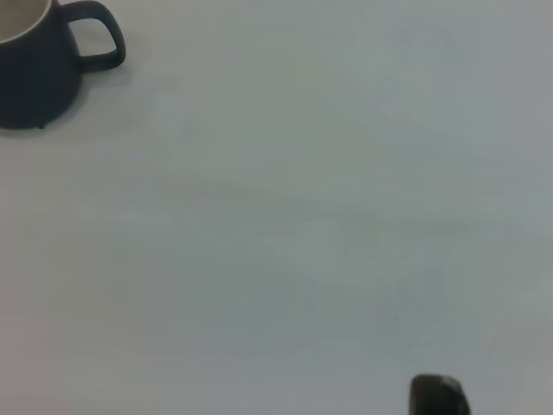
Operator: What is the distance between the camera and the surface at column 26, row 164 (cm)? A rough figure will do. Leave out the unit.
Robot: 56
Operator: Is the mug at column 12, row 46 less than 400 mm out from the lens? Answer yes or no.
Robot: no
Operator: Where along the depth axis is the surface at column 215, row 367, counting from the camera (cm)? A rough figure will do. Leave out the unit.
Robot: 48
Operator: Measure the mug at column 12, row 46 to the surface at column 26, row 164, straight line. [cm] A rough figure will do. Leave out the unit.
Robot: 9
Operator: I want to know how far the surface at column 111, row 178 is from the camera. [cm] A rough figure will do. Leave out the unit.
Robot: 55
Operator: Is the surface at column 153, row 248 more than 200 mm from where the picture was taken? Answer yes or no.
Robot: yes
